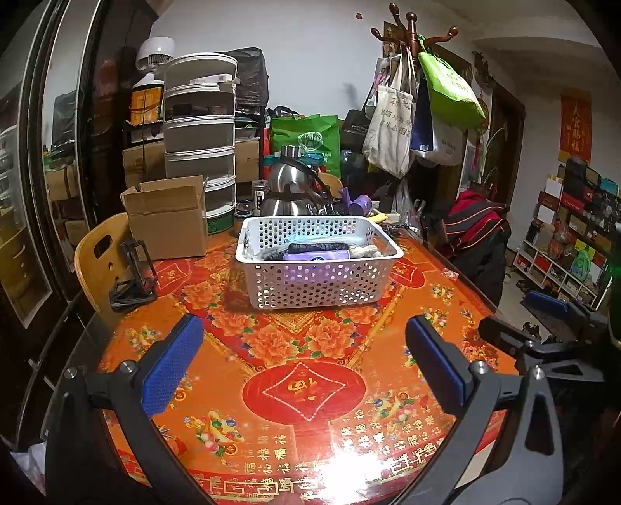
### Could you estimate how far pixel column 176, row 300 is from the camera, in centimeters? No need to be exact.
46

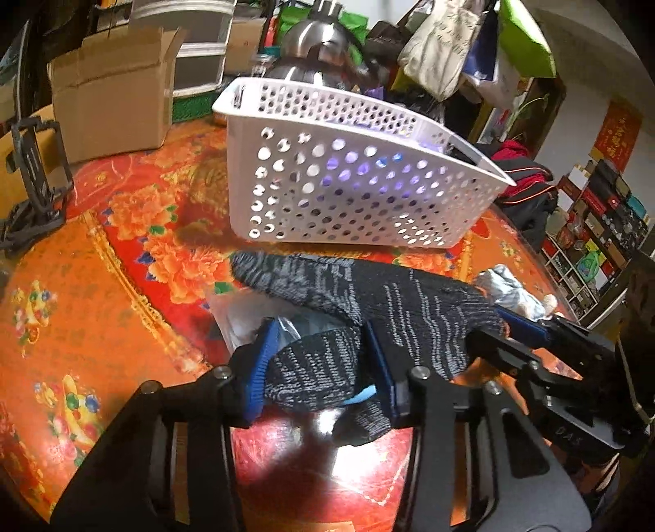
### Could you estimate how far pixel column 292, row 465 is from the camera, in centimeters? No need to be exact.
11

